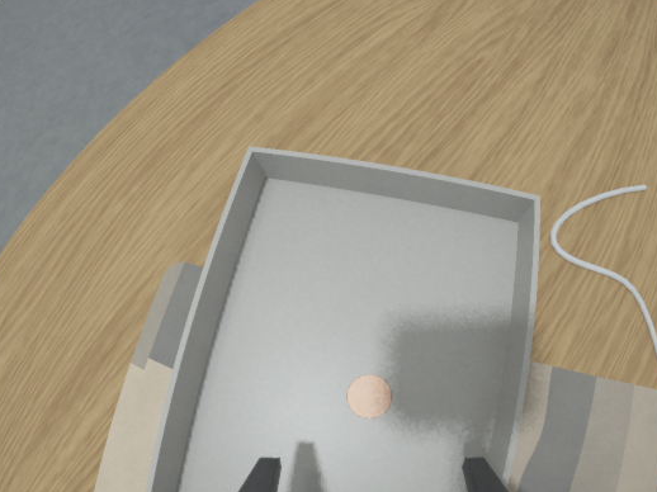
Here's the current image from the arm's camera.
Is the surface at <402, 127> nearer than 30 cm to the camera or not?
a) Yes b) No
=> a)
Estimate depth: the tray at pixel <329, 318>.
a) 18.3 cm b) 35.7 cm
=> a)
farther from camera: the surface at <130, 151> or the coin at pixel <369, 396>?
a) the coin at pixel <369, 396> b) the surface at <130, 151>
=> b)
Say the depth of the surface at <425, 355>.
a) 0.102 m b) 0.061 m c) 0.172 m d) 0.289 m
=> c)
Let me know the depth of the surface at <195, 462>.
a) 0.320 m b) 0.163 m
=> b)
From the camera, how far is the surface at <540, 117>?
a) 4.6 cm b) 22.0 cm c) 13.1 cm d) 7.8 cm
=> b)
